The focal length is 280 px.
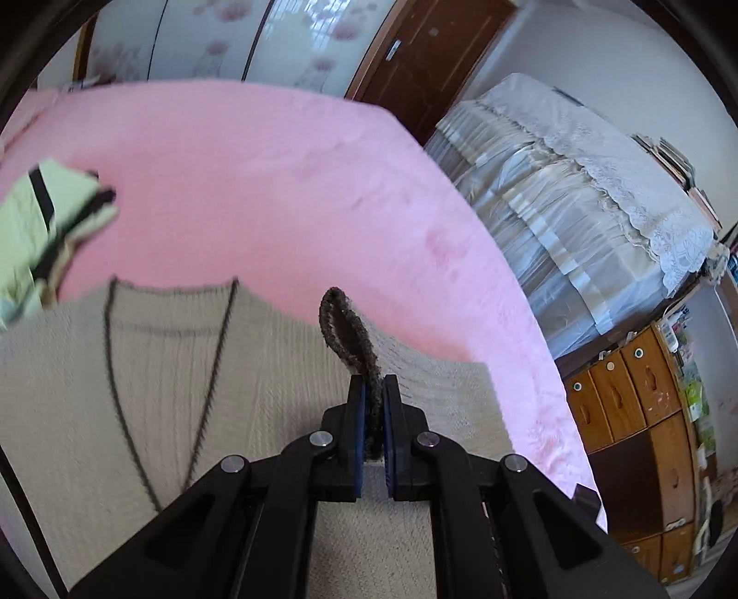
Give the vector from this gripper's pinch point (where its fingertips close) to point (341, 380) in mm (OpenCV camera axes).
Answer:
(-26, 33, 148)

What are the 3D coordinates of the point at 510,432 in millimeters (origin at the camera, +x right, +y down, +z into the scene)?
(200, 167, 334)

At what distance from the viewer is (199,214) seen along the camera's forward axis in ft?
1.11

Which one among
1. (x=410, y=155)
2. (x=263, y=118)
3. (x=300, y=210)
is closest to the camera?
(x=300, y=210)

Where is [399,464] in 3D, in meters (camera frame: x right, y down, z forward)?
(0.009, 0.041, 0.069)

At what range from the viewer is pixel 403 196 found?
22.87 inches

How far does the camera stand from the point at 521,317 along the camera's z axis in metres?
0.50

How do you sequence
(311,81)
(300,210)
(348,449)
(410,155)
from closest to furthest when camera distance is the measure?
(348,449), (300,210), (410,155), (311,81)

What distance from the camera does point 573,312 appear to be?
825 millimetres

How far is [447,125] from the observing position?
1415 millimetres

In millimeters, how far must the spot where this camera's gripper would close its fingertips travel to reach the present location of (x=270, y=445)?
143

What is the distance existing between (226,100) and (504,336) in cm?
100.8

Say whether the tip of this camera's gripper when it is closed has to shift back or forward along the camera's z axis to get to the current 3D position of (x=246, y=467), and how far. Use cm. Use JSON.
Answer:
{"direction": "back", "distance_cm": 6.7}

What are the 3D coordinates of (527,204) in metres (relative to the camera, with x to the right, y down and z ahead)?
(0.635, -0.429, 0.938)

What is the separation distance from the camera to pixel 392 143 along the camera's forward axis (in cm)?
79.9

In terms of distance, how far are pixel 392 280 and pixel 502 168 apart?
41.32 inches

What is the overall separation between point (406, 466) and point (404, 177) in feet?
2.29

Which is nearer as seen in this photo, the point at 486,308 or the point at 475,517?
the point at 475,517

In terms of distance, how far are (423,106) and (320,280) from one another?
2689 mm

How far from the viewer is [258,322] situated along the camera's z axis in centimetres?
27.6

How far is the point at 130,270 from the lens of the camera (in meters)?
0.25

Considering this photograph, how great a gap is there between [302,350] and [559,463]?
0.43 m

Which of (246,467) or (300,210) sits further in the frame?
(300,210)

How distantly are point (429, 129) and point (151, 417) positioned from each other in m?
3.03

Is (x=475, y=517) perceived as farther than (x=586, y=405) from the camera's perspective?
No

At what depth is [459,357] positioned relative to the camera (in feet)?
1.22

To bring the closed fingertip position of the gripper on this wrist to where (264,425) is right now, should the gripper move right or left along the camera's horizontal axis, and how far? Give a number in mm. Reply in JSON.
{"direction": "left", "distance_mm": 90}
